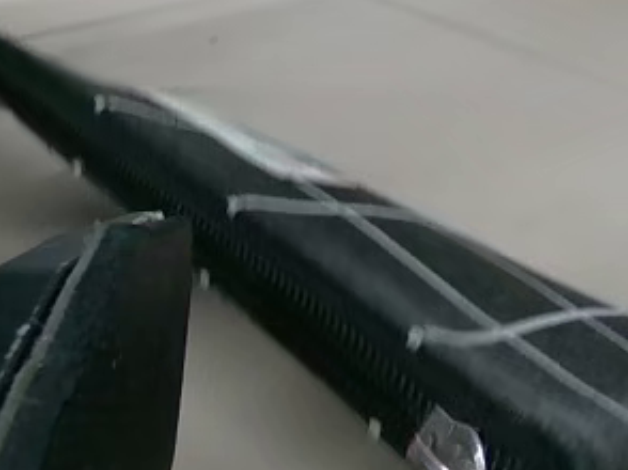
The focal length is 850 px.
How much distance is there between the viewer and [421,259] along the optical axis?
0.151 meters

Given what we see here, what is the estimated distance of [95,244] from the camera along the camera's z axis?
0.268 feet

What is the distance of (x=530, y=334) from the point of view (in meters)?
0.140

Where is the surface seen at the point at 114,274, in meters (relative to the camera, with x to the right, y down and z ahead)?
(-0.018, 0.003, 0.077)

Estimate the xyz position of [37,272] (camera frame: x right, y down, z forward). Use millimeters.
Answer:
(-24, 3, 77)

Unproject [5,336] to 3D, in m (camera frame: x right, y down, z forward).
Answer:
(-0.024, 0.008, 0.069)

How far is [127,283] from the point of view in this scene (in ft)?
0.257

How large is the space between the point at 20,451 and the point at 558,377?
0.301 feet

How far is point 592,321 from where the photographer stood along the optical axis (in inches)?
6.05

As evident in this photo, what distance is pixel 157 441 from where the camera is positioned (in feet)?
0.273

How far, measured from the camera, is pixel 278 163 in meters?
0.170

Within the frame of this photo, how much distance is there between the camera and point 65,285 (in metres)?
0.075

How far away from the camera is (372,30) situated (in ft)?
1.260
